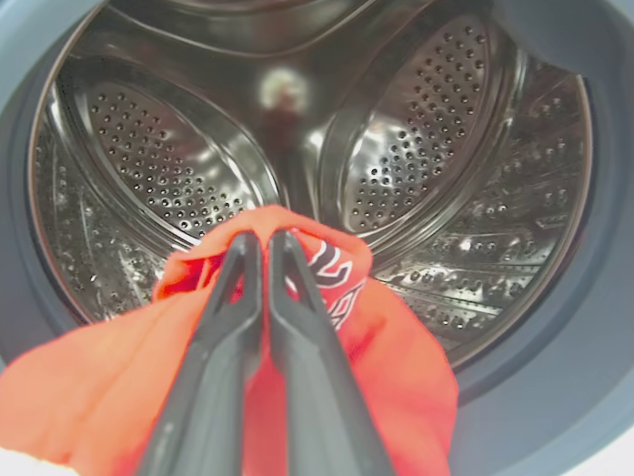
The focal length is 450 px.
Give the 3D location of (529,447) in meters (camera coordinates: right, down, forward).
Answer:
(0.113, 0.112, 0.251)

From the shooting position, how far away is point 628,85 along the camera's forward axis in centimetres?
16.2

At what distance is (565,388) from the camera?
9.74 inches

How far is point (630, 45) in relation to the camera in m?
0.142

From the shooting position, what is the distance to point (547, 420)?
251 mm

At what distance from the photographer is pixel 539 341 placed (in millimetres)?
272

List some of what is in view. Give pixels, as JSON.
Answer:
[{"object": "red garment", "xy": [75, 412]}]

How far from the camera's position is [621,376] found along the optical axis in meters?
0.217

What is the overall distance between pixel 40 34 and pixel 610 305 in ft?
0.863

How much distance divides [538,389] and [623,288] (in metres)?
0.079

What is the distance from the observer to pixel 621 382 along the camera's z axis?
0.217m

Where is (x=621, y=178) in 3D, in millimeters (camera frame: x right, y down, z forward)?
(135, -26, 208)

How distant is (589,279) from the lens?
241 millimetres
